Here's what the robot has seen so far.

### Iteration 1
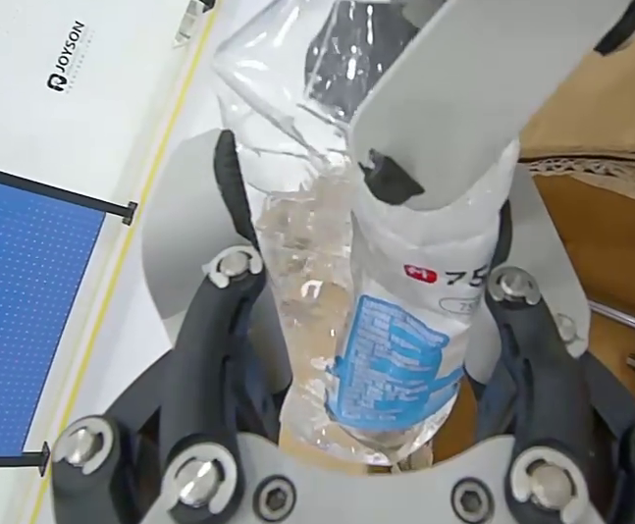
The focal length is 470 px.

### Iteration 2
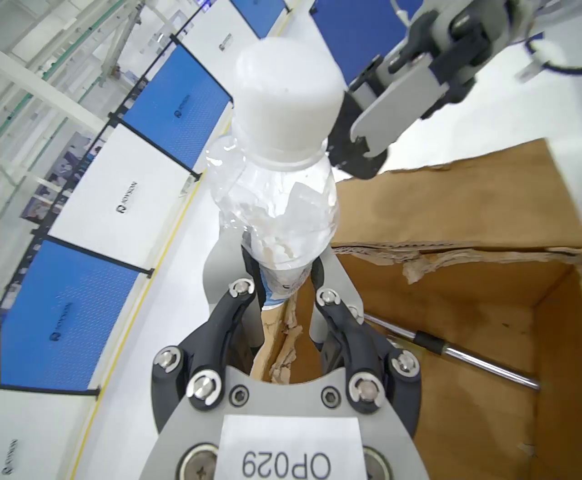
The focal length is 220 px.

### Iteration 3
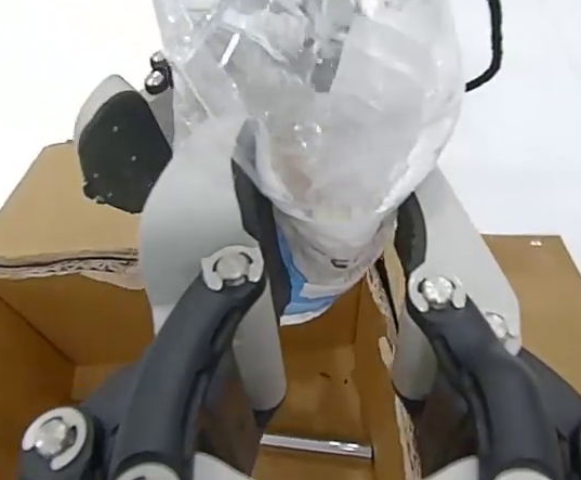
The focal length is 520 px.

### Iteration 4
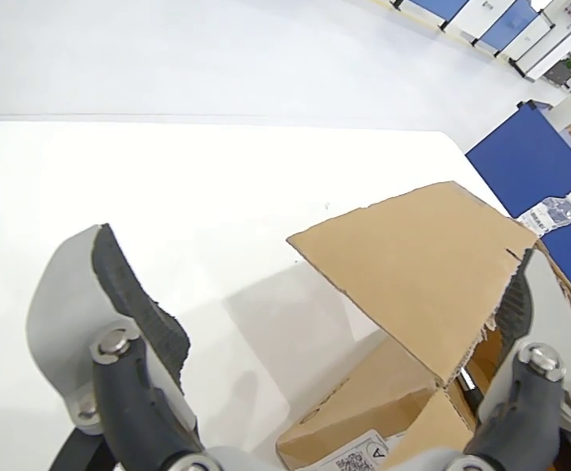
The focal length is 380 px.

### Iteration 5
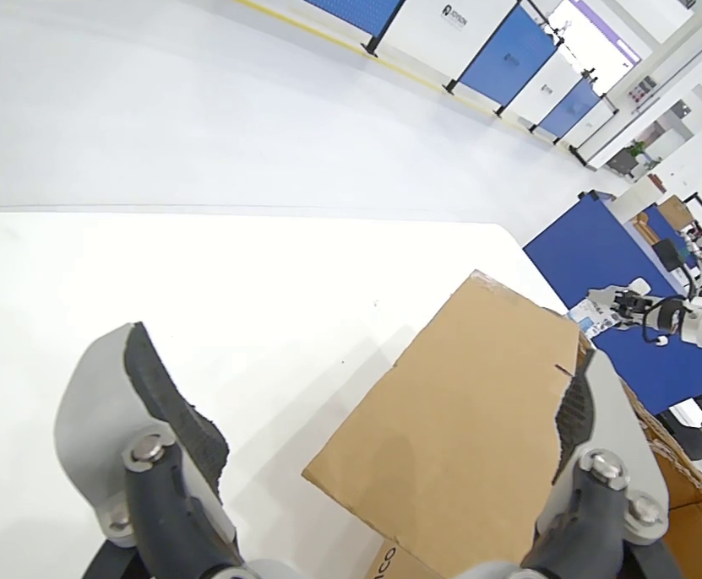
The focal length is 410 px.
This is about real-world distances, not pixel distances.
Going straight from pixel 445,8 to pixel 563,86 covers 273 centimeters.
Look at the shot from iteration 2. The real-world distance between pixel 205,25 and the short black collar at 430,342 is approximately 424 centimeters.
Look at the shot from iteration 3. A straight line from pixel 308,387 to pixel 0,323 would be 21 centimeters long.
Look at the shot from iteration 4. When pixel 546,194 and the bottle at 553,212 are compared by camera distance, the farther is pixel 546,194.
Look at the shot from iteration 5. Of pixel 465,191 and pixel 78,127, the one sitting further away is pixel 465,191.
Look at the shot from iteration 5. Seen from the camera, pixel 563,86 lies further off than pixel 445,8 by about 182 centimeters.
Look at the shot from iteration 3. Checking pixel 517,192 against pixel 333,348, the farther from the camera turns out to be pixel 517,192.
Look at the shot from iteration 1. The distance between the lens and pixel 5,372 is 259 centimeters.
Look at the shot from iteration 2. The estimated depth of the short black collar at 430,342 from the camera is 25 centimeters.
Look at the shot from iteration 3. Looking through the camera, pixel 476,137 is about 137 centimeters away.
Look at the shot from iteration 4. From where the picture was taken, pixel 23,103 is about 109 centimeters away.
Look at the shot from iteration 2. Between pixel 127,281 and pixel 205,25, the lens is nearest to pixel 127,281.
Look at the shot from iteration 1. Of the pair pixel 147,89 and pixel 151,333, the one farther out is pixel 147,89.
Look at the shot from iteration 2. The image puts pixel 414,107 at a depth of 14 centimeters.
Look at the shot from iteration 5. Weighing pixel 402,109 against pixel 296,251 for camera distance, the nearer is pixel 296,251.
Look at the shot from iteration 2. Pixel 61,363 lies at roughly 193 centimeters from the camera.
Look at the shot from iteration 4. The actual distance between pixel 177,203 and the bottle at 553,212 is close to 65 centimeters.
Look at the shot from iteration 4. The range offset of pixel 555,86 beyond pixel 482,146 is 508 centimeters.
